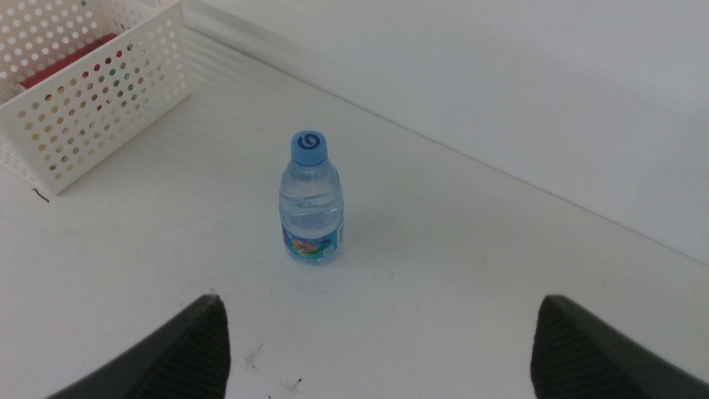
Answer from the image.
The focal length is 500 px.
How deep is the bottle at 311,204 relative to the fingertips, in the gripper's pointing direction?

0.341 m

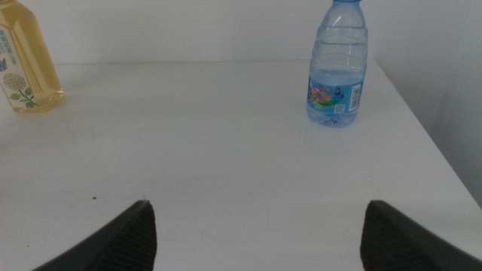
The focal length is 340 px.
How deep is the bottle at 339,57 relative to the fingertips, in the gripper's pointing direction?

0.295 m

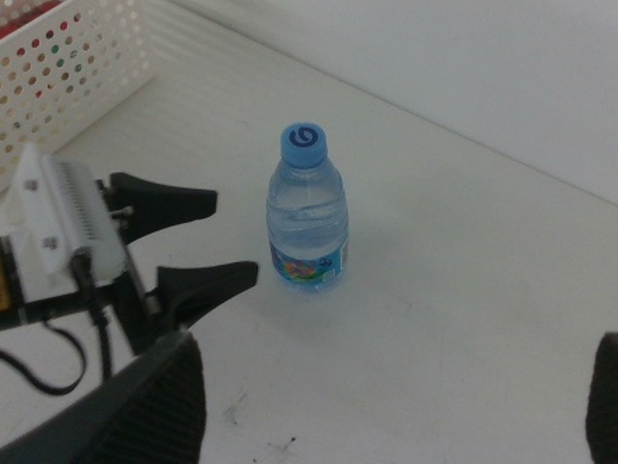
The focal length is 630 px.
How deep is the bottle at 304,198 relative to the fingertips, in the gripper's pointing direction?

0.334 m

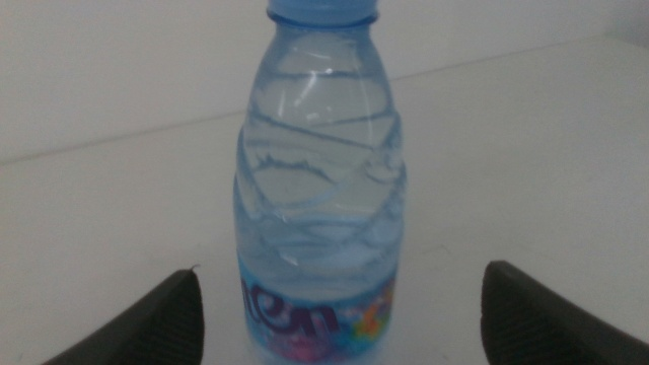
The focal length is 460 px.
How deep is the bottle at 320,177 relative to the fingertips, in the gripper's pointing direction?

0.210 m

